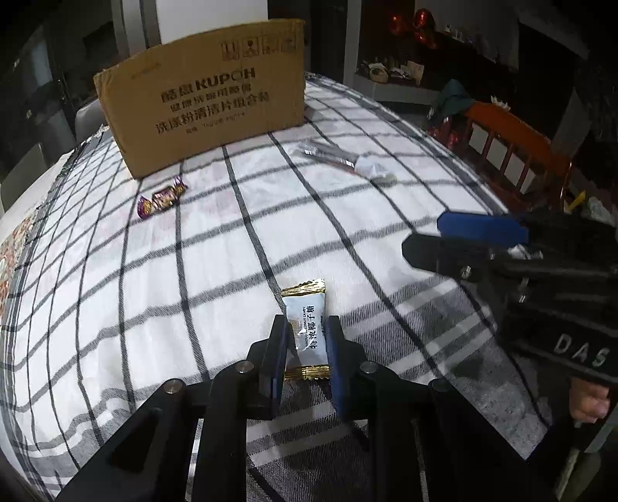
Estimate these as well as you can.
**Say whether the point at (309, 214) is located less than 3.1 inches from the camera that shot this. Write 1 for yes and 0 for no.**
0

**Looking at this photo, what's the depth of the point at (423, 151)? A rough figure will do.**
Approximately 10 inches.

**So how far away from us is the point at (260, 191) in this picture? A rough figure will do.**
Estimated at 8 inches.

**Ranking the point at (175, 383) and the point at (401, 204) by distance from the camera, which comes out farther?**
The point at (401, 204) lies farther out.

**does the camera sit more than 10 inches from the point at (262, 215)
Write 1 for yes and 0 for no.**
0

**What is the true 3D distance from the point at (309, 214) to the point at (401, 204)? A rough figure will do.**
That's roughly 3 inches.

